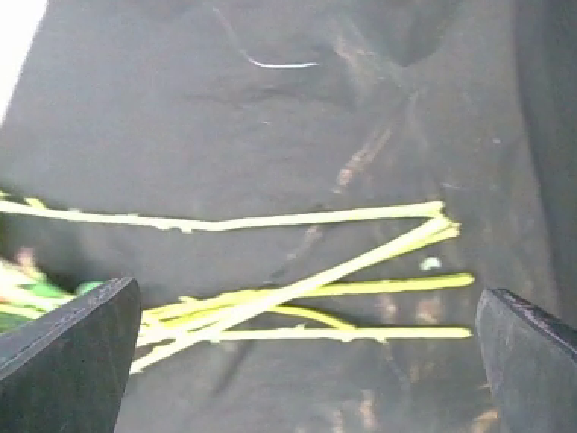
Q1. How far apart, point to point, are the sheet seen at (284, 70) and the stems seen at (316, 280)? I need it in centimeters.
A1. 11.5 cm.

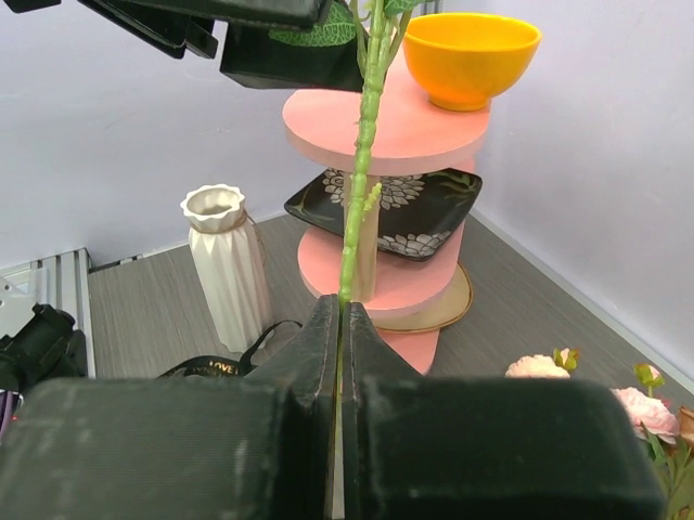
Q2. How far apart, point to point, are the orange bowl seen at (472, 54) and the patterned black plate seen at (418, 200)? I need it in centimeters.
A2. 23.9 cm.

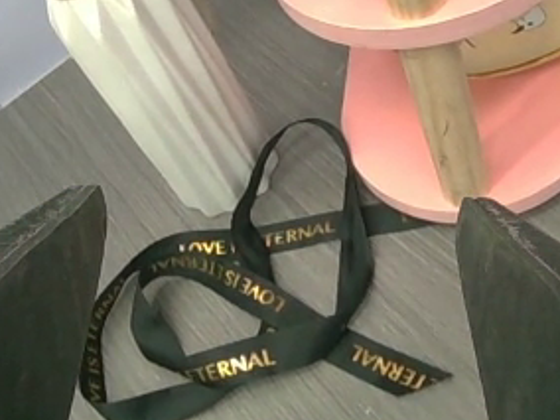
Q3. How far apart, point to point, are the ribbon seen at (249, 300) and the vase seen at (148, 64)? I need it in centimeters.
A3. 16.9 cm.

